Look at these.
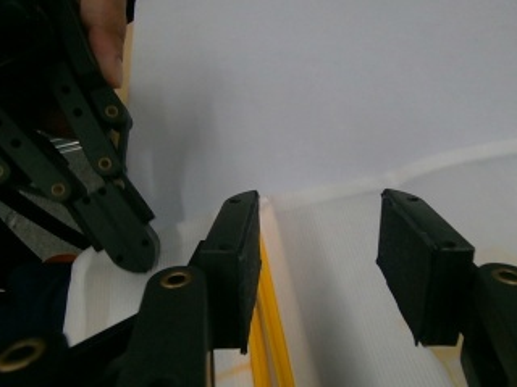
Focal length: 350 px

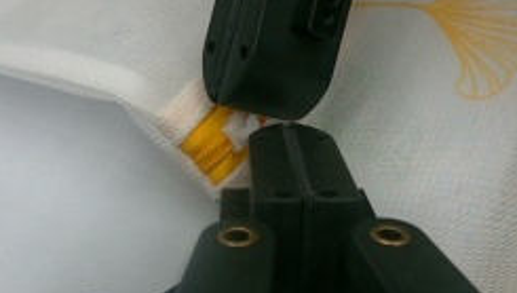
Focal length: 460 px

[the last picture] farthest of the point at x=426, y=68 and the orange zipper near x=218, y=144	the point at x=426, y=68
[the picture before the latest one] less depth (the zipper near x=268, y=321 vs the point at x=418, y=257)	the point at x=418, y=257
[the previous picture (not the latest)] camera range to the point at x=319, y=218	164 mm
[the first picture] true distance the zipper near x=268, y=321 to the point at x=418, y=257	84 mm
